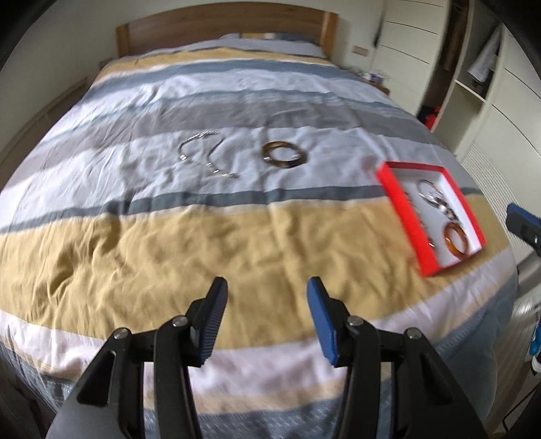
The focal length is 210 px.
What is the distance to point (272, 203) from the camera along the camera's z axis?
0.913 ft

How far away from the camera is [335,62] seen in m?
1.383

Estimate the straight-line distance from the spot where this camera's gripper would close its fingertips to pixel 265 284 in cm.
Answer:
8.3

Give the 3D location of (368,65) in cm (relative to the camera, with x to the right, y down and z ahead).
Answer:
(99.3, -161.0, 140.6)

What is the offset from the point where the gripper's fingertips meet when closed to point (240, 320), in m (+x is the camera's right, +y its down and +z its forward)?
(-0.025, 0.053, 0.051)

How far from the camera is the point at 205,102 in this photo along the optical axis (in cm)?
46.5

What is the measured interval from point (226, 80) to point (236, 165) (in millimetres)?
523

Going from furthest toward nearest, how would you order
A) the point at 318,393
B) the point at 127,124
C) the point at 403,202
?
the point at 127,124 → the point at 403,202 → the point at 318,393

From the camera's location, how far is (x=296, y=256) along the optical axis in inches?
9.28

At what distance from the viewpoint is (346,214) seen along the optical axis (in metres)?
0.278

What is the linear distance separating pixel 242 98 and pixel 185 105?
15.5 centimetres

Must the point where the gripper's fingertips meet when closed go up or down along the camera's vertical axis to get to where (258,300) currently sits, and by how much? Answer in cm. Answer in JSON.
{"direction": "down", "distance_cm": 3.8}

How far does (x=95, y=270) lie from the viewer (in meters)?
0.192

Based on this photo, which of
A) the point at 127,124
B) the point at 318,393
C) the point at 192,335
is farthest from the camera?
the point at 127,124

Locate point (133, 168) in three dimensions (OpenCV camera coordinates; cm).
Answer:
(-23.0, -10.1, 29.1)

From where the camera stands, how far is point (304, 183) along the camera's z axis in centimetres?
30.3

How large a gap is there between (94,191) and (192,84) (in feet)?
1.808

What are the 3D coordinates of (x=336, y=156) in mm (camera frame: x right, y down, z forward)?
(127, -131, 351)

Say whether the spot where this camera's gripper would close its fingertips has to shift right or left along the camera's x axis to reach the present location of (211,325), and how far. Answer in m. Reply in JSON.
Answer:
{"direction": "left", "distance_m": 0.024}

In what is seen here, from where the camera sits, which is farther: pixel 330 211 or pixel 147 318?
pixel 330 211

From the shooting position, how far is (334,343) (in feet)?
0.219

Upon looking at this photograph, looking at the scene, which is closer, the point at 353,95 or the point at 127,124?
the point at 127,124

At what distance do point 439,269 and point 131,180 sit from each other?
1.583ft

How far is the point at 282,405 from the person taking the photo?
5.49 inches

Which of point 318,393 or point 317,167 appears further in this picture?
point 317,167

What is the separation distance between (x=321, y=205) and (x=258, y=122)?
0.246 meters

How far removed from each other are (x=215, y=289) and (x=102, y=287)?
0.184 m
